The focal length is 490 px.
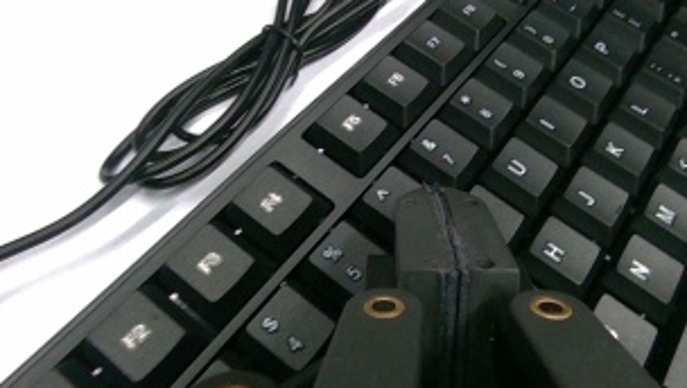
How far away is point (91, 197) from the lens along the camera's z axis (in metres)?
0.128

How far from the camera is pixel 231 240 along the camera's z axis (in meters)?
0.110

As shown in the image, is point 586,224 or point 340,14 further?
point 340,14

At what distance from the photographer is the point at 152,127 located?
0.147 meters

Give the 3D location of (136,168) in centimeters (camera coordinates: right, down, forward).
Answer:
(-5.3, -0.7, 13.3)

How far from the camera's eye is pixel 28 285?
0.127 meters

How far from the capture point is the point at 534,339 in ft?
0.198

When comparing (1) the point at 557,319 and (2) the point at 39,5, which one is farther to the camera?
(2) the point at 39,5

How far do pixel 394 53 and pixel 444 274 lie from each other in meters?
0.086

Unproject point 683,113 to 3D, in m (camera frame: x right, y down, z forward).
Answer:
(0.103, -0.024, 0.139)

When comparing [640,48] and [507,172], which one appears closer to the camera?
[507,172]

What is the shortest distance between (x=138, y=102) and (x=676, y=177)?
156 mm

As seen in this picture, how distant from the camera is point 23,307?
0.124 meters

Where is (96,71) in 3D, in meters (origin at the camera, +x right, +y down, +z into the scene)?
(-0.077, -0.038, 0.161)

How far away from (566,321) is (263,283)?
0.217 feet

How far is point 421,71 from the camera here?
140 millimetres

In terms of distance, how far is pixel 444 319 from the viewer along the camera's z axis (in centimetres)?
7.5

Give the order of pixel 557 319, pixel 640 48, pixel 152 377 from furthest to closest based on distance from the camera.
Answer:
pixel 640 48 → pixel 152 377 → pixel 557 319

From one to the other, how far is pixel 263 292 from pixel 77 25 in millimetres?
121

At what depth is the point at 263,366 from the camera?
10.2cm

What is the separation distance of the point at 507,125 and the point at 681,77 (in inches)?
2.42

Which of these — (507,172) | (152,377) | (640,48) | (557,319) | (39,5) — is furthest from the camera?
(39,5)
